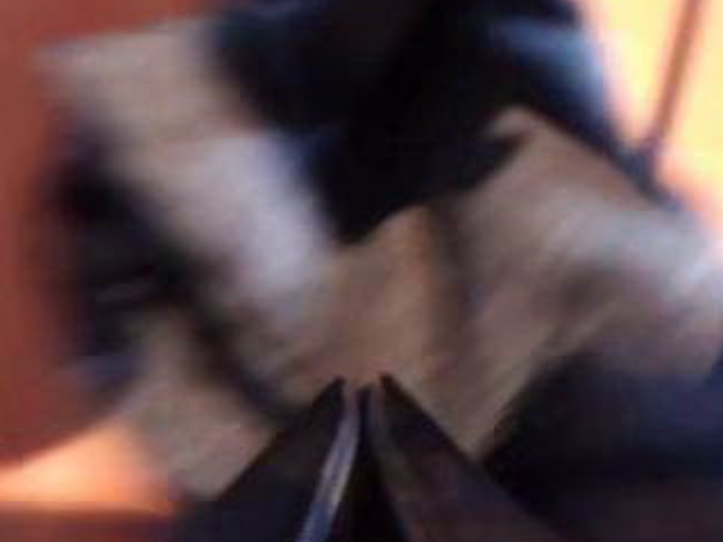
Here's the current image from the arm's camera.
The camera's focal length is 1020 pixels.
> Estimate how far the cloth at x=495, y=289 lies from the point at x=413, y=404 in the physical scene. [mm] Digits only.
17
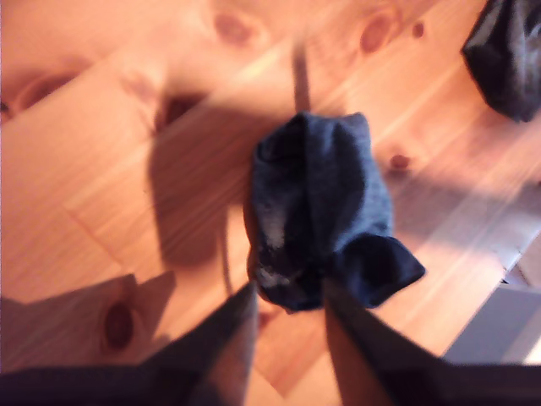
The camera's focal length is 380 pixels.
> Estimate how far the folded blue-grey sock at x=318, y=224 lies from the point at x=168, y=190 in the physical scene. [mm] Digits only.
92
